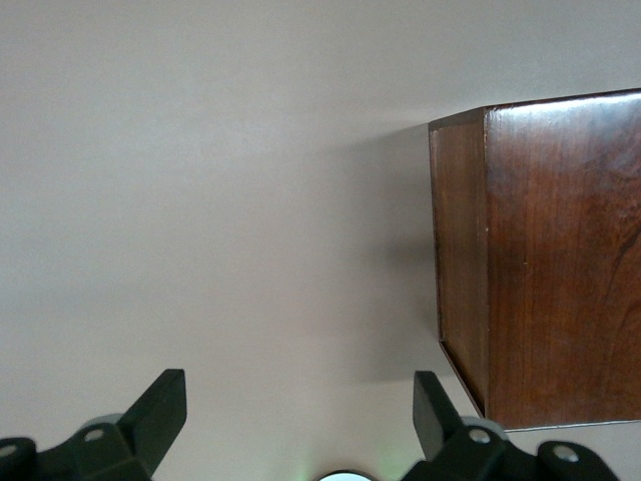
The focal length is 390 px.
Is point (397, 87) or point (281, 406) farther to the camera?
point (281, 406)

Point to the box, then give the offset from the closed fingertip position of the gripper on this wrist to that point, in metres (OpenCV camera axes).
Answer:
[546, 261], offset (0.228, -0.046, 0.213)

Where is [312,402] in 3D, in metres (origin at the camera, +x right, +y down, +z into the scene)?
(-0.018, 0.270, 0.663)

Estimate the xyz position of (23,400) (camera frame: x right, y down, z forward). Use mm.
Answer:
(-527, 273, 677)

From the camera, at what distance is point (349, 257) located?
603 millimetres

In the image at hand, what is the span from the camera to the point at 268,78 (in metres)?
0.547

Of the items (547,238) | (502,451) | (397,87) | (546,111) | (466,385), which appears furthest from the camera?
(397,87)

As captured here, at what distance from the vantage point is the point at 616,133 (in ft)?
1.146

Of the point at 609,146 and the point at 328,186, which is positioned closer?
the point at 609,146

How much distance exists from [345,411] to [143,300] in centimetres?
38.5

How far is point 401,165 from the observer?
569 millimetres

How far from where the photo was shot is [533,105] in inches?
13.68

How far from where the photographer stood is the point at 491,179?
361 millimetres

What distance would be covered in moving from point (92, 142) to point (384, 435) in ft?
2.195

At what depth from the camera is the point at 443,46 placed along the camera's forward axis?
53.0 centimetres

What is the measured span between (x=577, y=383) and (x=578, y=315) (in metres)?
0.078

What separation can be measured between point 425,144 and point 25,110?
58.7cm

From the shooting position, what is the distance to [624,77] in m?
0.533
